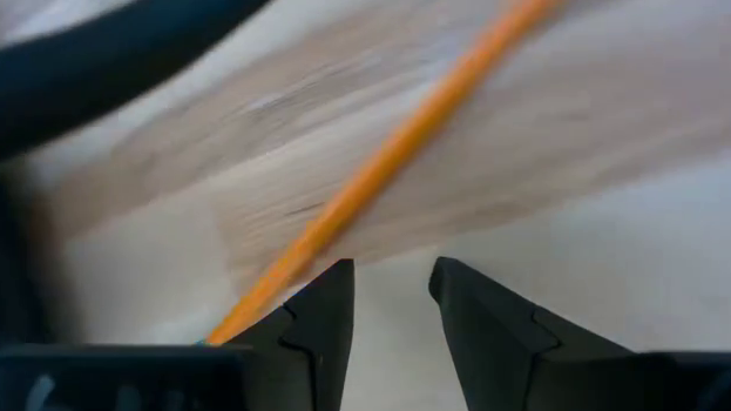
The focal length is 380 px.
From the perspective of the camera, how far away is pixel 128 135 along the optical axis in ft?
0.420

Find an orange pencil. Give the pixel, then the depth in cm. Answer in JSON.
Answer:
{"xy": [386, 160], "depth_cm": 10.6}

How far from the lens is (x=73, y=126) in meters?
0.135

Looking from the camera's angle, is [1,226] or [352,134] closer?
[352,134]

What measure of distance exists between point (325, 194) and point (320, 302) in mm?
42

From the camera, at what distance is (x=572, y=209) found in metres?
0.096

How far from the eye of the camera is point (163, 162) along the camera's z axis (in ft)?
0.408

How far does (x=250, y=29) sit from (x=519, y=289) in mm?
107

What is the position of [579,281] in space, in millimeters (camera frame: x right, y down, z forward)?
(55, 19, 97)

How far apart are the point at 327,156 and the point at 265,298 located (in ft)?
0.159

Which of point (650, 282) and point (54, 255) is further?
point (54, 255)

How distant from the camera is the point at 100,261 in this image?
0.136 m

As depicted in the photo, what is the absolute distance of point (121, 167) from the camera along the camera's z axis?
130 mm

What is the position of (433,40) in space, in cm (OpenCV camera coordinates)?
(1.8, -4.3, 10.0)

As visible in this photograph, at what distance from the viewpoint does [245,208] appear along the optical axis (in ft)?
0.388

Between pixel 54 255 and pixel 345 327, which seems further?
pixel 54 255

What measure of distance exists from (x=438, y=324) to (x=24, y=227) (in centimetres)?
16.5

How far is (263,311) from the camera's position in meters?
0.119
